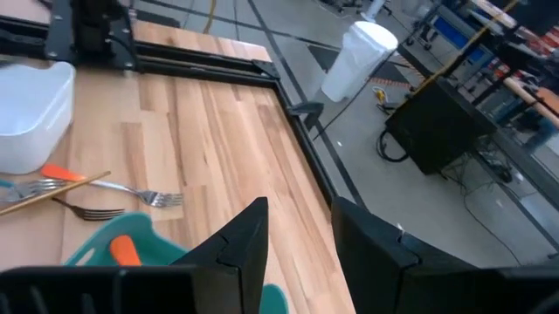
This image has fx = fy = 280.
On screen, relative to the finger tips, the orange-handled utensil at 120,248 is lower.
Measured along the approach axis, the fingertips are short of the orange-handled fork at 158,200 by 0.245 m.
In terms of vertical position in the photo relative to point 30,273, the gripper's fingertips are further up.
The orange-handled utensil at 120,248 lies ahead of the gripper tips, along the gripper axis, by 0.140 m.
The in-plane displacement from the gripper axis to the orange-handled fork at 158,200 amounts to 0.174 m left and 0.133 m down.
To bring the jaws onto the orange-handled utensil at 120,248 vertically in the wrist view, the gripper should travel 0.130 m down.
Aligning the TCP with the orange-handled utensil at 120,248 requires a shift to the left.
